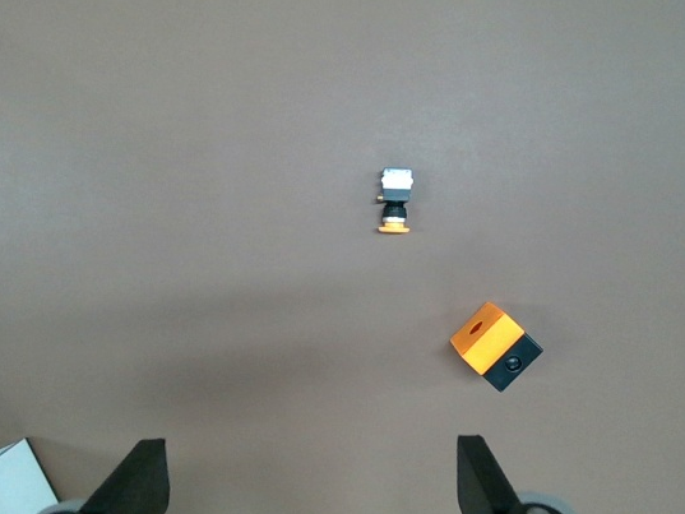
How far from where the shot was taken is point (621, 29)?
0.592m

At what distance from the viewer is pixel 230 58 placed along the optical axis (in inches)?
23.86

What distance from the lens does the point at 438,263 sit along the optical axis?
2.067 feet

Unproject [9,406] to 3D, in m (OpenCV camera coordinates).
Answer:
(-0.453, 0.203, 0.664)

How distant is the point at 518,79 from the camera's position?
1.973 feet

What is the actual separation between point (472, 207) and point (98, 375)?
0.539 meters

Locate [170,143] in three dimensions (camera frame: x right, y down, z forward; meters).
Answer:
(-0.215, -0.142, 0.620)

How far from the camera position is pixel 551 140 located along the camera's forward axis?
1.998 ft

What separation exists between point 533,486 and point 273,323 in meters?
0.419

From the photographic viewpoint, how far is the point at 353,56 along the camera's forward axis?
603mm

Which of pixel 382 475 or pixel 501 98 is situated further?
pixel 382 475

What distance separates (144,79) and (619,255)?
0.635 meters

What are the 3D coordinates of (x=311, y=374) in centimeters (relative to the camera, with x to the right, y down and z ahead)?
(-4.0, 15.5, 65.0)

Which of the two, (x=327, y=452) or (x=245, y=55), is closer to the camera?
(x=245, y=55)

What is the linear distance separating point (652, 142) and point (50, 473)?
2.974ft

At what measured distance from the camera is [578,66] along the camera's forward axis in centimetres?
59.8

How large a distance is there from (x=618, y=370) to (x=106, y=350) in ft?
2.221

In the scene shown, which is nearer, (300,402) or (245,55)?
(245,55)

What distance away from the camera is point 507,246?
0.625 m

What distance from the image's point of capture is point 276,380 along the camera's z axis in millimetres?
652

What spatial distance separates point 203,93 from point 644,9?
542 mm
